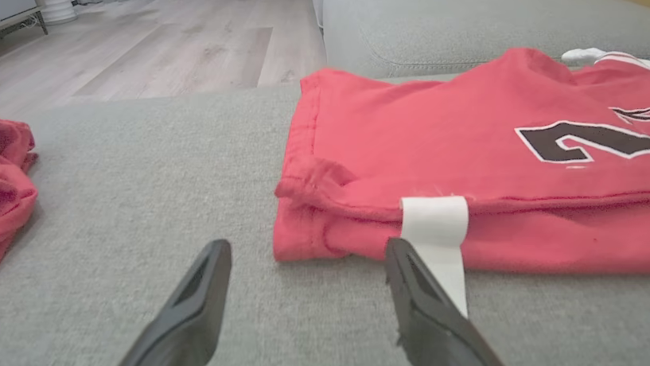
Operator: Tell me the distance between the camera and pixel (336, 25).
Robot: 1.013 m
Operator: What depth does the camera see pixel (34, 83) at?
Robot: 1.605 m
Operator: Do you think pixel (138, 5) or pixel (285, 43) is closer to the camera?
Robot: pixel (285, 43)
Operator: Roughly how much farther back than pixel (499, 334) is pixel (35, 127)?
Robot: 0.189 m
